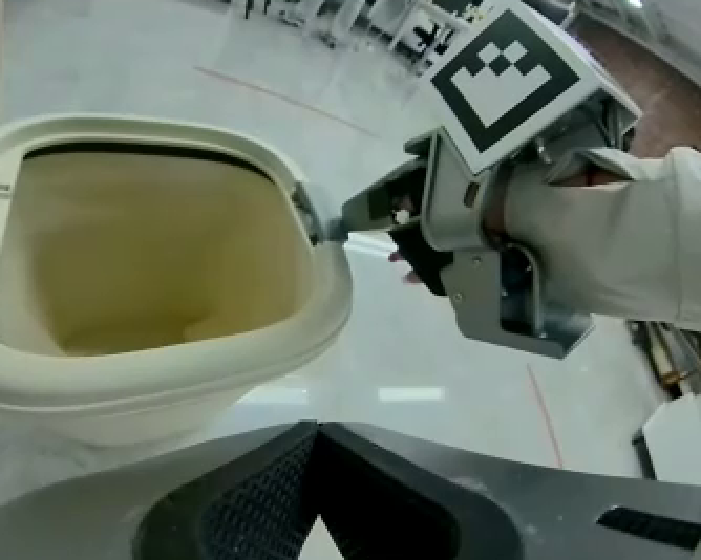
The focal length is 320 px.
Comparing the surface at (559, 70) and the surface at (385, 116), the more distant object is the surface at (385, 116).
Comparing the surface at (261, 131) and the surface at (433, 420), the more distant object is the surface at (261, 131).
Comparing the surface at (553, 147) and the surface at (355, 321), the more distant object is the surface at (355, 321).
The distance from the camera to the surface at (561, 261) is 14.4 cm.
The surface at (559, 70) and the surface at (561, 261) are 8.7 cm apart.
Between the surface at (355, 321) and the surface at (385, 116), the distance is 145.8 cm.
